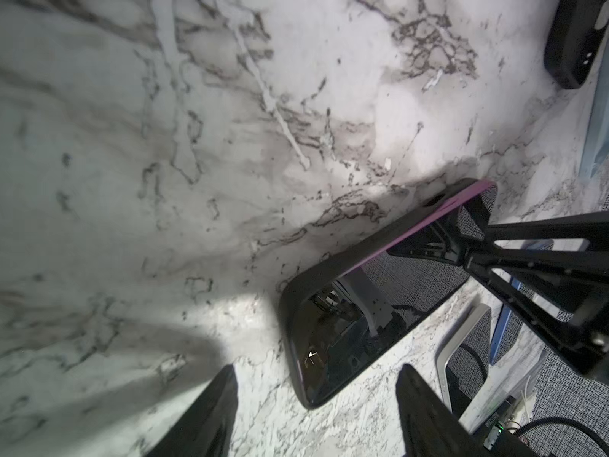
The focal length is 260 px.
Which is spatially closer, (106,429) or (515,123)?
(106,429)

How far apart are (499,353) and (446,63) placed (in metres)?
0.322

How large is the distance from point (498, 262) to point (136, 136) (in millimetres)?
185

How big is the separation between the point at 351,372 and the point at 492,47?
0.180 m

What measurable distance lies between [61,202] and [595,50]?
13.57 inches

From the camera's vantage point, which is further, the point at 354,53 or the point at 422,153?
the point at 422,153

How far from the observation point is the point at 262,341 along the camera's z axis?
10.7 centimetres

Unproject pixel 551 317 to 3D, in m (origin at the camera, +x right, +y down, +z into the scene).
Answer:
(0.144, 0.049, 0.142)

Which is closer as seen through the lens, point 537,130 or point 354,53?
point 354,53

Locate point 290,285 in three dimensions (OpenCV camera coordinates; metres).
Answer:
(-0.006, 0.022, 0.105)

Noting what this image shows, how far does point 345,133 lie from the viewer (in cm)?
10.1

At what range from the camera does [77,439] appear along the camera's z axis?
79 mm

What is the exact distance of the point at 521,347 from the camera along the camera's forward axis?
0.392 meters

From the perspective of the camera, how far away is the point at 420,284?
0.146 meters

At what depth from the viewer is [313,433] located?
5.68 inches

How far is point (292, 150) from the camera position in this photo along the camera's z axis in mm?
91

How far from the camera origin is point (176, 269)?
8.1cm

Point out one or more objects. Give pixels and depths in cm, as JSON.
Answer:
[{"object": "black phone case", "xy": [287, 309], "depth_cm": 10.2}]
